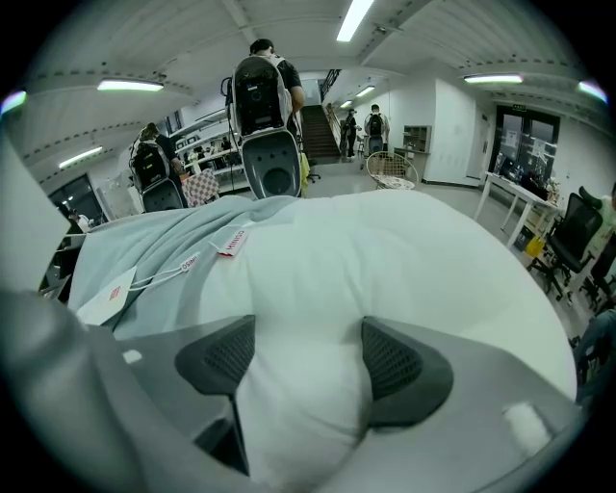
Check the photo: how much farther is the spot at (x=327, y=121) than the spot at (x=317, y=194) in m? 3.02 m.
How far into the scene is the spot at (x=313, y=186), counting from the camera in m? 2.84 m.
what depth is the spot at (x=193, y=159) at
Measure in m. 1.78 m.
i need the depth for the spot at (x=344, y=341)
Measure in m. 0.09 m.
